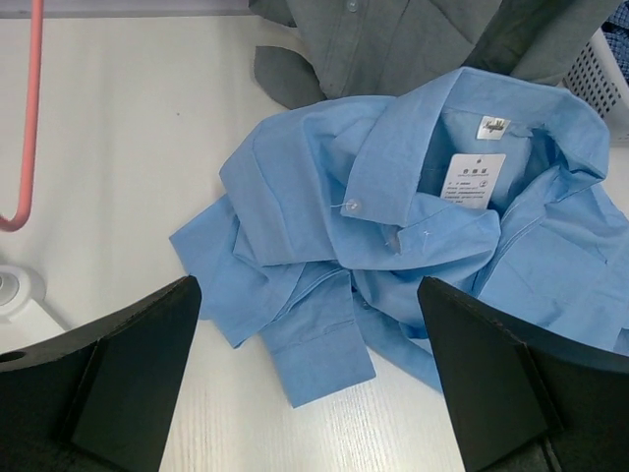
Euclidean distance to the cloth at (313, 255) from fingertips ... 18.7 cm.
